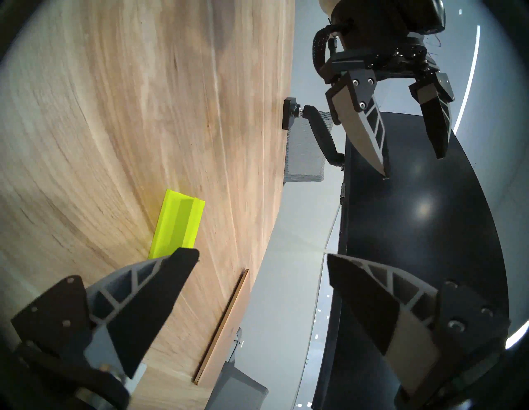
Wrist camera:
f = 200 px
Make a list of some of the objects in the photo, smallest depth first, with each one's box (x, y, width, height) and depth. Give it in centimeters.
- wooden board: [0, 0, 294, 409]; 12.2 cm
- yellow-green plastic block: [148, 190, 57, 69]; 21.3 cm
- wooden board: [194, 269, 56, 119]; 42.8 cm
- gray mesh chair: [284, 111, 49, 73]; 126.8 cm

